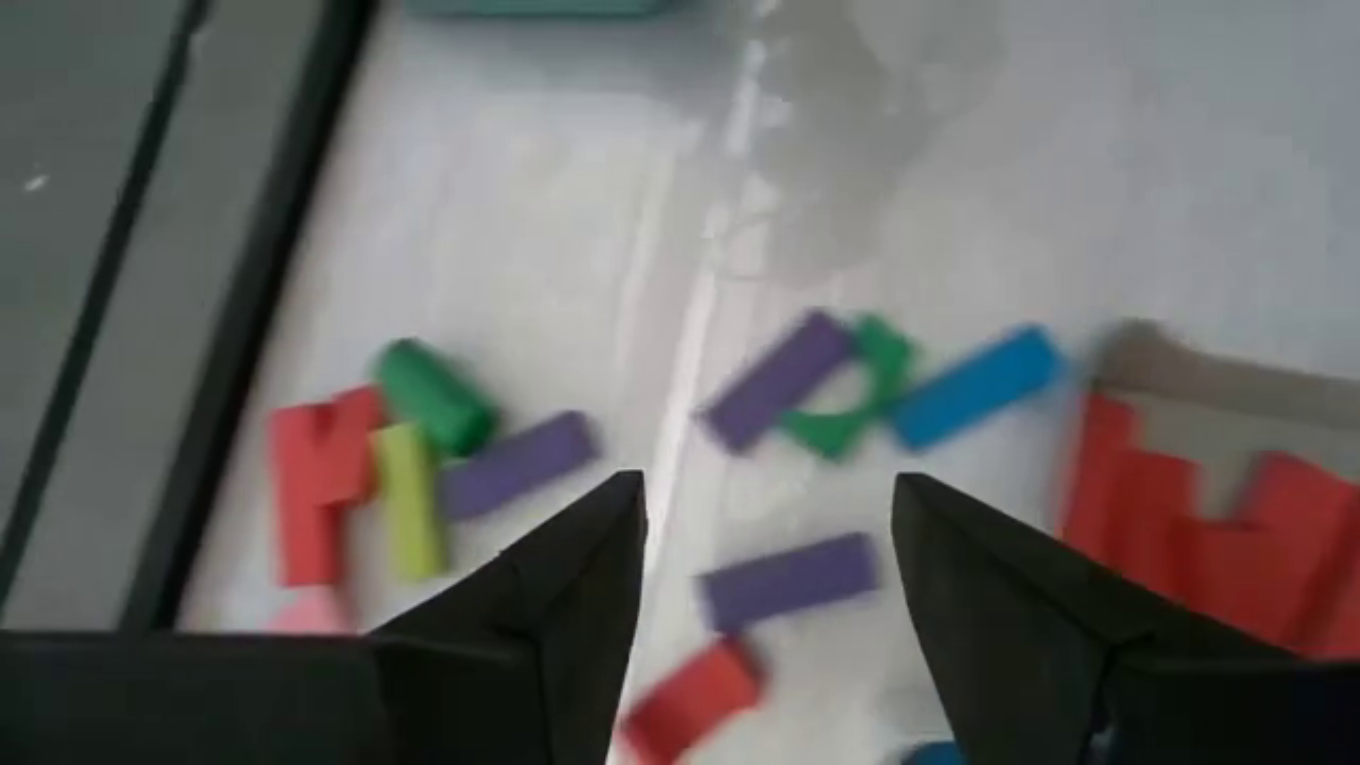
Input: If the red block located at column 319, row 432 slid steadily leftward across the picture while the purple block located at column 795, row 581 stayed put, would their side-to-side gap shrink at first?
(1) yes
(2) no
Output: (2)
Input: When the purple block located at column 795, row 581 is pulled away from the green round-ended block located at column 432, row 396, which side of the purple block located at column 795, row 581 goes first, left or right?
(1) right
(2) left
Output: (1)
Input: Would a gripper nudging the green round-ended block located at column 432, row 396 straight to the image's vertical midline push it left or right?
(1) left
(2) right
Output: (2)
